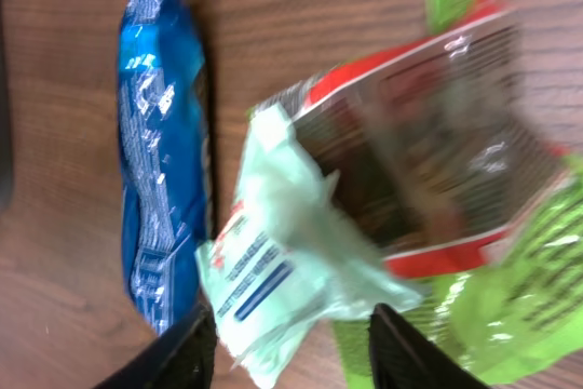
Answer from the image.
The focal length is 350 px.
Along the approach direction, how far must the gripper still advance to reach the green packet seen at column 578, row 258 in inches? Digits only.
1.5

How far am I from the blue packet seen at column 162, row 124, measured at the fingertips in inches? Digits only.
4.6

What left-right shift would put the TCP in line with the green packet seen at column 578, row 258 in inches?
4.3 right

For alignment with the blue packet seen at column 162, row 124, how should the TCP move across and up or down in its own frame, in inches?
2.4 left and 1.2 up

